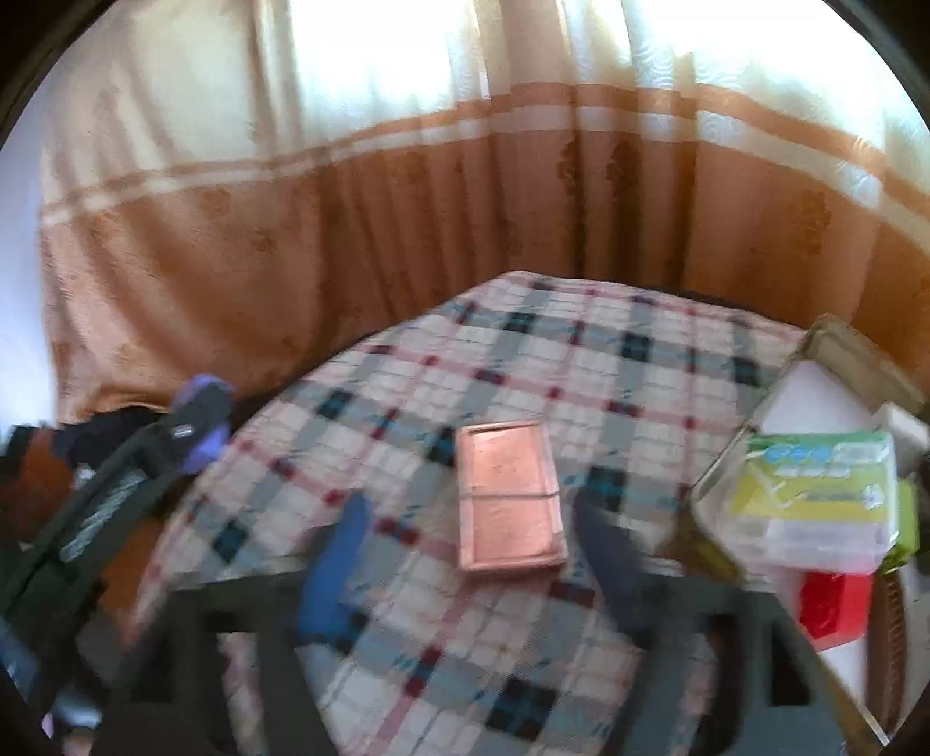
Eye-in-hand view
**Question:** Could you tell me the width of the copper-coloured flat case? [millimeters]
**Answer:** 44 millimeters

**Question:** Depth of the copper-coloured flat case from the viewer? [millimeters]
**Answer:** 144 millimeters

